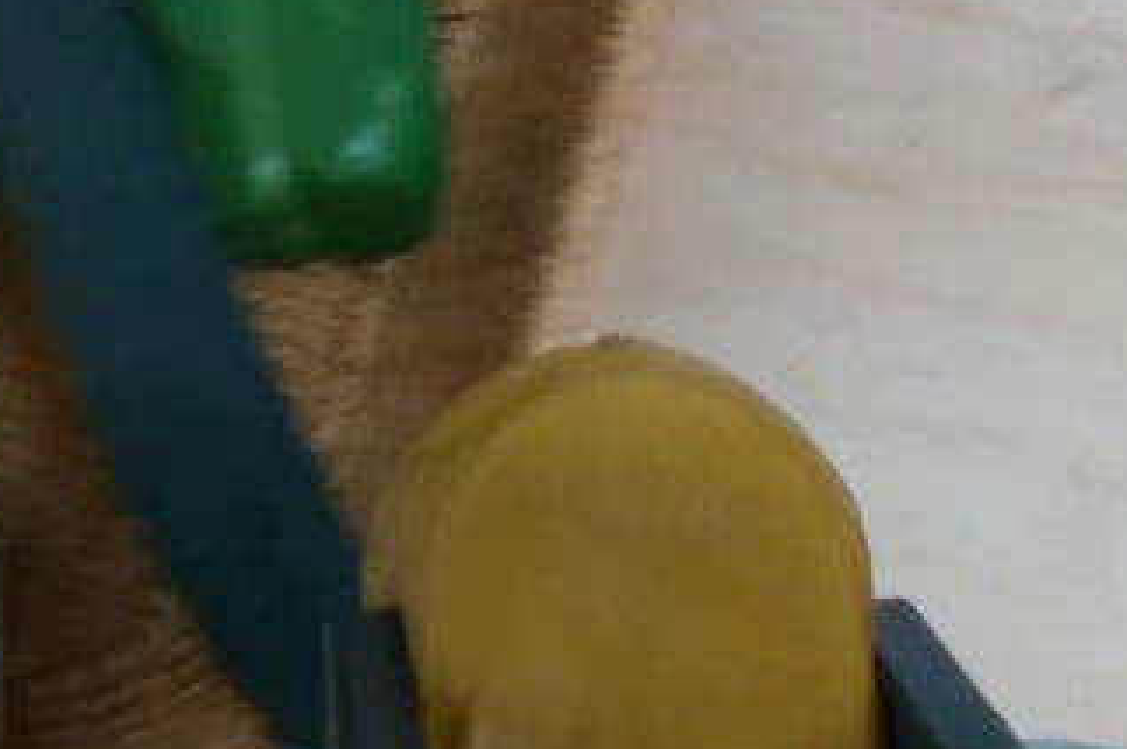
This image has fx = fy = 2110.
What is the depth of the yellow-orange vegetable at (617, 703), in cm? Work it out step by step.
Physical size ≈ 3.6 cm
Edge pixels: (425, 723), (871, 678)
Size in the image = √((871 − 425)² + (723 − 678)²) = 448 px
Distance = focal length × physical size ÷ size in the image = 2110 × 3.6 ÷ 448 = 17.0 cm
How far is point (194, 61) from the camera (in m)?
0.431
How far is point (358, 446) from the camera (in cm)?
45.2
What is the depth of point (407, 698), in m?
0.176
